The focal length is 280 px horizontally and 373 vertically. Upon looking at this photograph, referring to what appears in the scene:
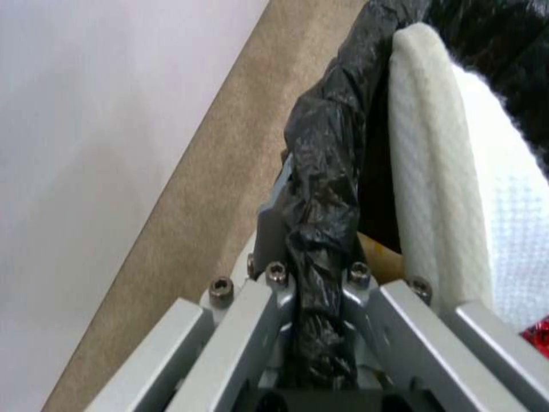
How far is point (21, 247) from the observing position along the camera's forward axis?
247mm

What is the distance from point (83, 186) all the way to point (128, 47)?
120mm

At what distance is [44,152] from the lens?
0.776ft

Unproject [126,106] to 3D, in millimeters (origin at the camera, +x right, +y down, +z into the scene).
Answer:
(-170, -84, 317)

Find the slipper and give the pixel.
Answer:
(434, 189)

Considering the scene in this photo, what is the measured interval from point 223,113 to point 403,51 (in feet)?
1.841

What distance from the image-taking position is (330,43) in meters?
0.859

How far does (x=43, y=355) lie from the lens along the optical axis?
335mm

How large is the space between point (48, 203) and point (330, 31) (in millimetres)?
838

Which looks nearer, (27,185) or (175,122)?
(27,185)

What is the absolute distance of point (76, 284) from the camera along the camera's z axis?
0.351 metres

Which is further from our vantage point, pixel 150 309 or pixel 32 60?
pixel 150 309

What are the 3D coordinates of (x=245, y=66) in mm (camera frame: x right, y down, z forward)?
(-78, -270, 728)

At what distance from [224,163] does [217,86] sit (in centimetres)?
14.2

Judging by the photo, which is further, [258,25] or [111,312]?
[258,25]

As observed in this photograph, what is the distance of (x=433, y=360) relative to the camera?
66 millimetres

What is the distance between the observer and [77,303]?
14.52 inches

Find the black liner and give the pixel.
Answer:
(317, 228)

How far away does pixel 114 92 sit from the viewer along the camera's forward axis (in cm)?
29.2
